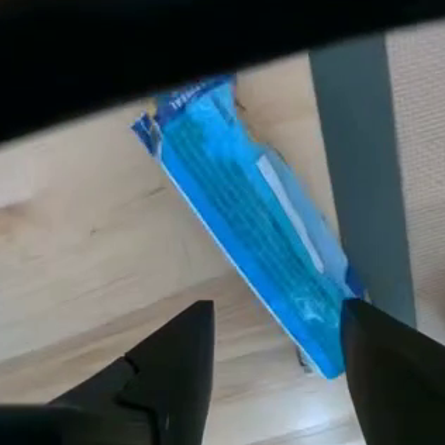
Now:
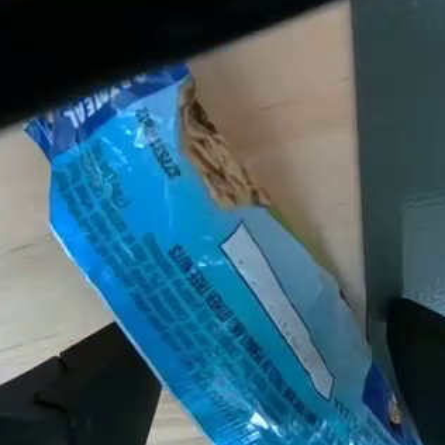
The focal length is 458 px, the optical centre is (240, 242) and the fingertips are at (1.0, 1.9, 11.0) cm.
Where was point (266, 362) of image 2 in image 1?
[286, 239]
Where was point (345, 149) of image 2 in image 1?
[314, 129]
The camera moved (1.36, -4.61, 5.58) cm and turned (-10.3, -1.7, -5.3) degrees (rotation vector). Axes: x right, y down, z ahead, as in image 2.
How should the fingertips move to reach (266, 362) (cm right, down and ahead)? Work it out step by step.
Same point in image 1: (286, 239)
Lens distortion: small
Corrected for the turn = (286, 239) rotated by (10.3, 1.7, 5.3) degrees = (305, 161)
Parallax in y = 161 − 362 = -201 px
Pixels from centre = 161 − 242 = -81 px
Depth = (focal length × move down − pixels from centre × move ahead) ÷ parallax = (458 × (-4.61) − (-81) × 5.58) ÷ (-201) = (-2111.38 − (-451.98)) ÷ (-201) = -1659.4 ÷ (-201) = 8.3 cm
Right of the camera = (x − centre x) × depth ÷ focal length = (266 − 240) × 8.3 ÷ 458 = 0.5 cm
Down from the camera = (y − centre y) × depth ÷ focal length = (362 − 242) × 8.3 ÷ 458 = 2.2 cm
From the fingertips = (right, down, depth) − fingertips = (0.5, 2.2, 8.3) − (1.0, 1.9, 11.0) = (-0.5, 0.3, -2.7) cm
Between the fingers? maybe
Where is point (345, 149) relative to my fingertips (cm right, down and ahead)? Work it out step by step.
Same point in image 1: (314, 129)
Lens distortion: small
Corrected for the turn = (314, 129) rotated by (10.3, 1.7, 5.3) degrees = (348, 44)
Parallax in y = 44 − 149 = -105 px
Pixels from centre = 44 − 242 = -198 px
Depth = (focal length × move down − pixels from centre × move ahead) ÷ parallax = (458 × (-4.61) − (-198) × 5.58) ÷ (-105) = (-2111.38 − (-1104.84)) ÷ (-105) = -1006.54 ÷ (-105) = 9.6 cm
Right of the camera = (x − centre x) × depth ÷ focal length = (345 − 240) × 9.6 ÷ 458 = 2.2 cm
Down from the camera = (y − centre y) × depth ÷ focal length = (149 − 242) × 9.6 ÷ 458 = -1.9 cm
From the fingertips = (right, down, depth) − fingertips = (2.2, -1.9, 9.6) − (1.0, 1.9, 11.0) = (1.2, -3.8, -1.4) cm
Between the fingers? no
